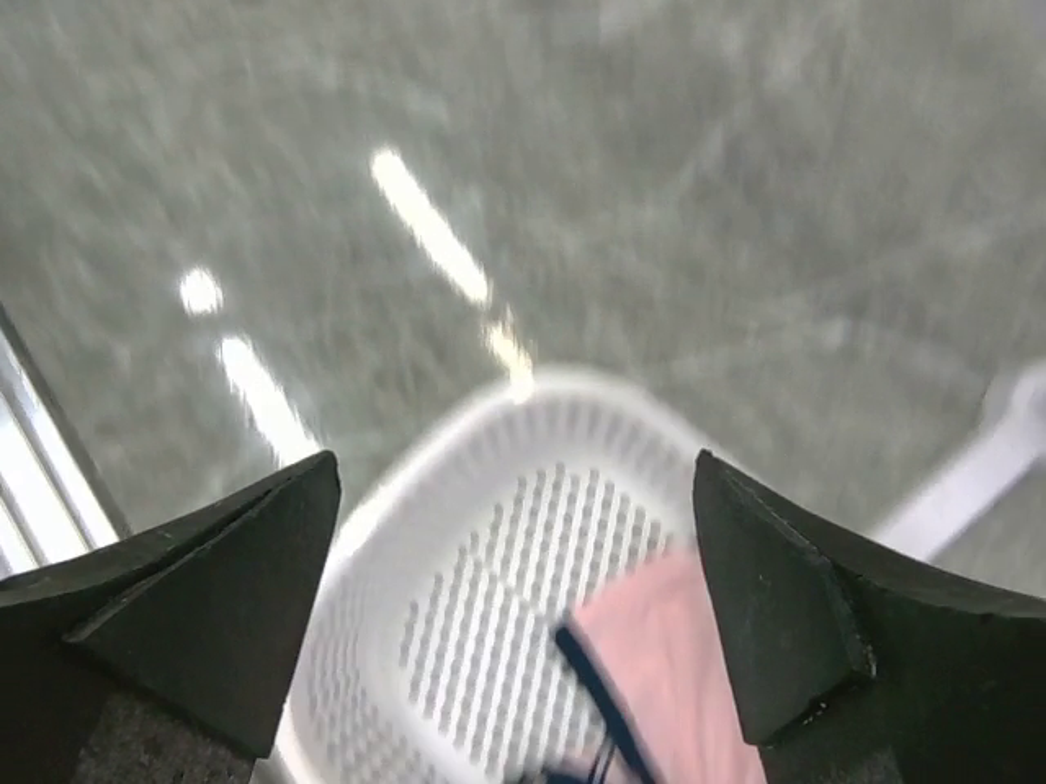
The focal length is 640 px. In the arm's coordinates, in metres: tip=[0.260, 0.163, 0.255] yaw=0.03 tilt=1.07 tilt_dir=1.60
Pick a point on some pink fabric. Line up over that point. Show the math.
Pink fabric: pixel (648, 632)
Where the gripper would land: (527, 496)
Error right in the picture: about 0.070 m
Error up in the picture: about -0.078 m
Picture right, in the arm's axes = (cos(yaw), sin(yaw)) = (cos(0.03), sin(0.03)) = (1.000, 0.030)
Picture up, in the arm's axes = (-sin(yaw), cos(yaw)) = (-0.030, 1.000)
Move = error right * picture right + error up * picture up = 0.070 * (1.000, 0.030) + (-0.078) * (-0.030, 1.000) = (0.072, -0.076) m
Target = tip + move = (0.260, 0.163) + (0.072, -0.076) = (0.332, 0.087) m
Length of the move = sqrt(0.072^2 + (-0.076)^2) = 0.105 m
Lined up before moving (within 0.02 m)? 0.105 >= 0.02, so no
